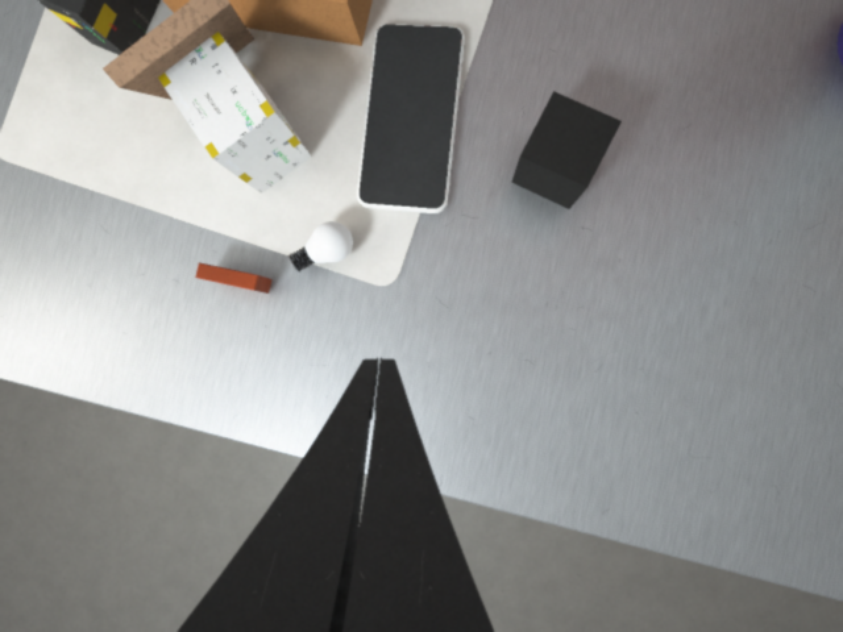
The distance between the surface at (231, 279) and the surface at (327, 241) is 3.4 in.
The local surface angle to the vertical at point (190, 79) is 90 degrees.
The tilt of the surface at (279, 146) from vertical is 0 degrees.
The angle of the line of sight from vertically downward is 6 degrees.
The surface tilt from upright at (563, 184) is 0 degrees.
